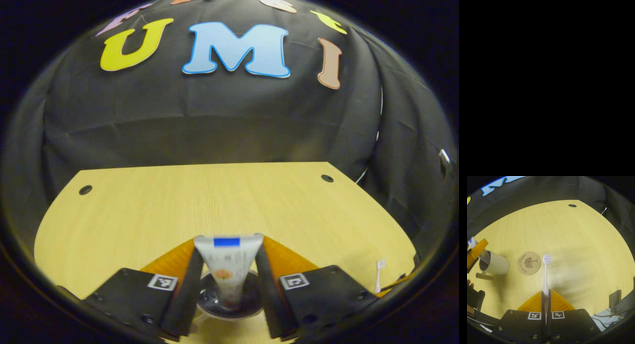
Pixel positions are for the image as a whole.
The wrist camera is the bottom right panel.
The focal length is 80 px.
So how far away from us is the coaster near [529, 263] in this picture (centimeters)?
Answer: The coaster near [529, 263] sits about 24.8 centimeters away.
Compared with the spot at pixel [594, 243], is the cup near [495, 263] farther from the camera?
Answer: No
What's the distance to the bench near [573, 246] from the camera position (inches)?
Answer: It's roughly 10.2 inches from the lens.
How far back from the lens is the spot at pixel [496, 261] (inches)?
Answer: I'd estimate 7.6 inches.
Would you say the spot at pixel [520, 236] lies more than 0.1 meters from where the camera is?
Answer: Yes
